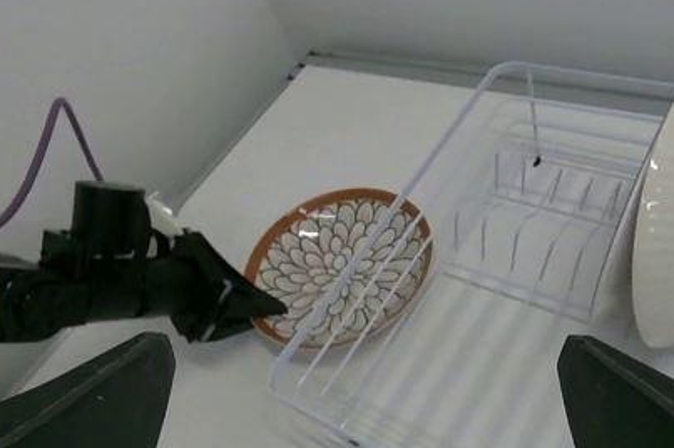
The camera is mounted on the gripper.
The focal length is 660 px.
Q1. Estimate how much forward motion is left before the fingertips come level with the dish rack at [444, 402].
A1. 20.1 cm

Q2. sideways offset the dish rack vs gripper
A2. right by 6.8 cm

